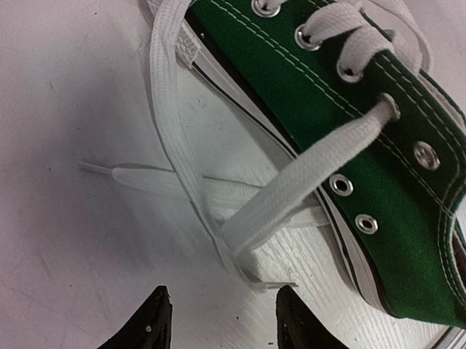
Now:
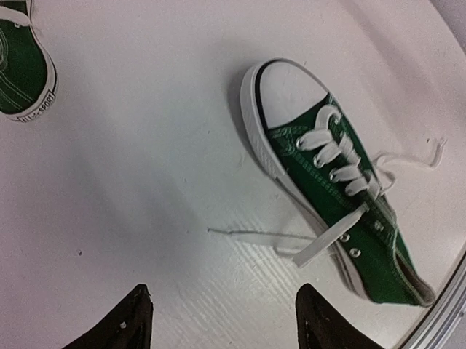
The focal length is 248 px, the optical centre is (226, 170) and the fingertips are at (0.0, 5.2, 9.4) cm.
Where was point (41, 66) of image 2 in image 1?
out of view
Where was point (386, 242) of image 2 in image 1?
[445, 200]
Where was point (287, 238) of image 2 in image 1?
[225, 187]
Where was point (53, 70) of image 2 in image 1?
out of view
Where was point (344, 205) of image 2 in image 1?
[340, 105]
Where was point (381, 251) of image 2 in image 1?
[424, 224]
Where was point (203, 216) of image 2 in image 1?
[72, 140]
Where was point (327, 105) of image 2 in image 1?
out of view
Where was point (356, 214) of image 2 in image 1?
[367, 125]
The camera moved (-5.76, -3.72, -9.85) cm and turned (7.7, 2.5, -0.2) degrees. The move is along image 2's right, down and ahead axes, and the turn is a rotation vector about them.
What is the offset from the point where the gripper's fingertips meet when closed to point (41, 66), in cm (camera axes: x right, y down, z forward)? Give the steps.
Same point in image 1: out of view, so can't triangulate
Estimated depth ≈ 15.7 cm
Right of the camera ≈ -15.7 cm
Down from the camera ≈ -8.8 cm
Offset = (right, down, depth) - fingertips = (-15.7, -8.8, 15.7) - (0.0, 5.2, 9.4) = (-15.7, -14.0, 6.3) cm
Would the fingertips close on that exact spot? no
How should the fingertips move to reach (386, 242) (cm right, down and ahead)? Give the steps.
Same point in image 1: (445, 200)
Lens distortion: too large to triangulate
Estimated depth ≈ 15.7 cm
Right of the camera ≈ 12.3 cm
Down from the camera ≈ 5.5 cm
Offset = (right, down, depth) - fingertips = (12.3, 5.5, 15.7) - (0.0, 5.2, 9.4) = (12.3, 0.3, 6.3) cm
Would the fingertips close on that exact spot? no
